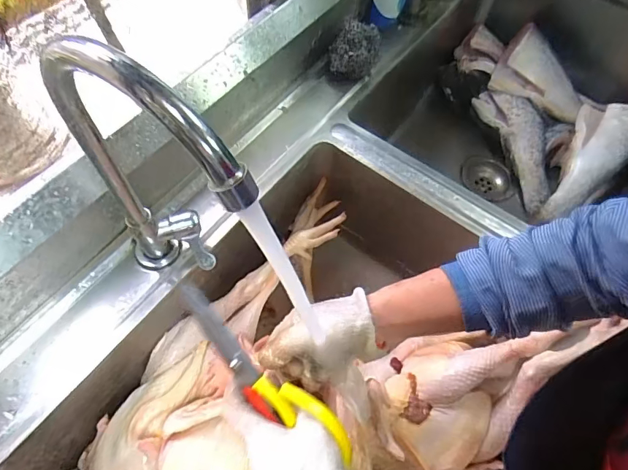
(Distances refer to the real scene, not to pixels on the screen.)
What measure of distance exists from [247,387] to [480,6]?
2.900ft

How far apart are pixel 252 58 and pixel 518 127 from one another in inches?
22.33

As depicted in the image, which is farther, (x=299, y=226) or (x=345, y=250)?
(x=345, y=250)

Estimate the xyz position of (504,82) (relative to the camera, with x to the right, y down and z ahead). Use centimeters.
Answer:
(36.5, -29.3, 83.9)

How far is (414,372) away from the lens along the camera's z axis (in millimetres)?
559

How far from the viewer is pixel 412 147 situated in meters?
0.910

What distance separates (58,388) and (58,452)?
0.101m

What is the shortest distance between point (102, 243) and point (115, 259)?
0.023 meters

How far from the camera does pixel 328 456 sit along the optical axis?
0.344 m

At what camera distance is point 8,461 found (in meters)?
0.401

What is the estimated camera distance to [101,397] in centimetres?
50.4

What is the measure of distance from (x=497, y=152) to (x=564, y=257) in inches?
21.70

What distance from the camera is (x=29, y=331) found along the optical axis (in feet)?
1.447

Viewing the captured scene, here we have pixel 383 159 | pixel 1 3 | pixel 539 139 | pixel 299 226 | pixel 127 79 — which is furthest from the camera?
pixel 539 139

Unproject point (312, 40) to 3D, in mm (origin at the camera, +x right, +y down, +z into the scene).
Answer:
(-2, -265, 597)

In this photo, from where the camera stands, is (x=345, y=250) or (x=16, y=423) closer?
(x=16, y=423)

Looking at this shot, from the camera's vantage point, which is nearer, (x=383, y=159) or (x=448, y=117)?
(x=383, y=159)

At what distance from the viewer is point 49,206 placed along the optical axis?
15.64 inches

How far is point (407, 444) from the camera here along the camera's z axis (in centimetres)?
49.9

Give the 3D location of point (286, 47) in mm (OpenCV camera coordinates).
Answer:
(-35, -239, 557)

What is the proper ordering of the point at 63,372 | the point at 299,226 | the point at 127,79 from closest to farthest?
the point at 127,79, the point at 63,372, the point at 299,226

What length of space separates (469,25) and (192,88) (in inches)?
28.71

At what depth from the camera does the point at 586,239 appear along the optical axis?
0.337m
